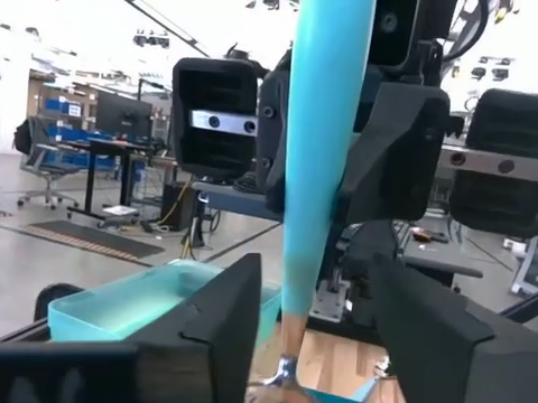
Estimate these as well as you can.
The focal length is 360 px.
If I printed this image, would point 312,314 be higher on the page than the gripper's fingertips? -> No.
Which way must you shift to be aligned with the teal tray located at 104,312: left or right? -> Left, judging by the image.
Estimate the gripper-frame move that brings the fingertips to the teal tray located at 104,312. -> Move 23.8 centimeters to the left, 22.9 centimeters down and 28.6 centimeters forward.
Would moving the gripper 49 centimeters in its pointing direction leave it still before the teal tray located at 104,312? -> no
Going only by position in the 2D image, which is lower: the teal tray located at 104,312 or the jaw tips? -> In the 2D image, the teal tray located at 104,312 appears lower than the jaw tips.
